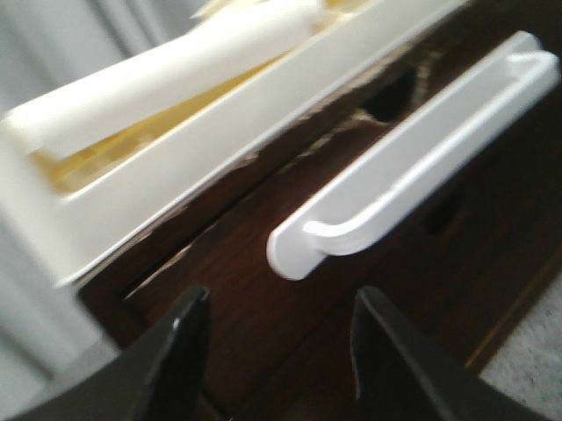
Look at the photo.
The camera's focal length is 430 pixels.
The depth of point column 428, row 25 is 238 millimeters.
The depth of point column 537, row 249 is 296 millimeters.
The depth of point column 147, row 171 is 183 millimeters.
The depth of point column 251, row 81 is 201 millimeters.
The depth of point column 142, row 197 is 183 millimeters.
The depth of point column 53, row 376 is 646 millimeters.
